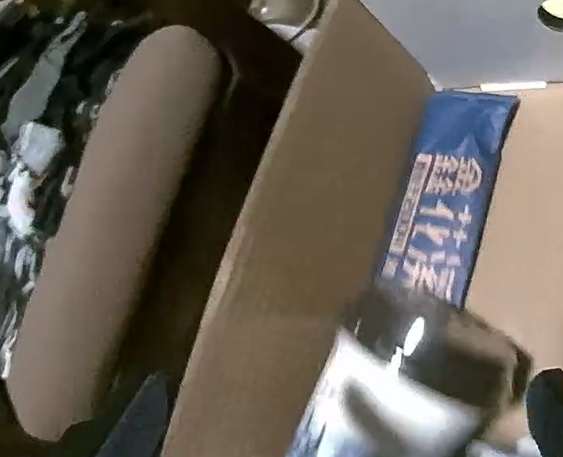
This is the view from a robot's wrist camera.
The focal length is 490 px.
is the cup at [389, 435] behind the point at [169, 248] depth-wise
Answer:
No
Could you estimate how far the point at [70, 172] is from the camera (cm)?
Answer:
Estimated at 72.5 cm.
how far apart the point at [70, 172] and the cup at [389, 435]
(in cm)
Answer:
roughly 69.0 cm
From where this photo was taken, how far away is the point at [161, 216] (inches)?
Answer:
I'd estimate 28.8 in.
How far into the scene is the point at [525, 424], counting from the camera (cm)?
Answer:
It's 19.2 cm away.
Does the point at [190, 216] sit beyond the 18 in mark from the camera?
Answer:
Yes
